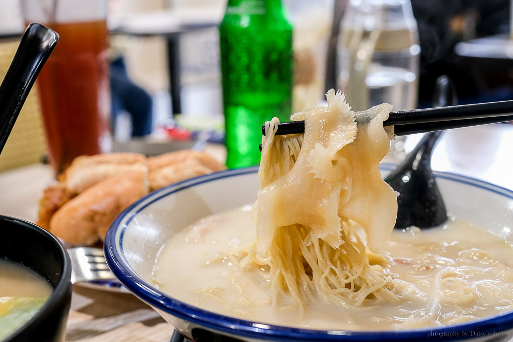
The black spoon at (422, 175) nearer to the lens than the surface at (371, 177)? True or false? False
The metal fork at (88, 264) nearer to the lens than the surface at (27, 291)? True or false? False
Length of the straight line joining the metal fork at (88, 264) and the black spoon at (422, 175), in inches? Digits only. 9.0
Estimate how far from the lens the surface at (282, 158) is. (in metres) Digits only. 0.405
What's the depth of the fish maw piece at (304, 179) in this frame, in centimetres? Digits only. 38.8
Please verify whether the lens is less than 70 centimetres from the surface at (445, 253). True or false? True
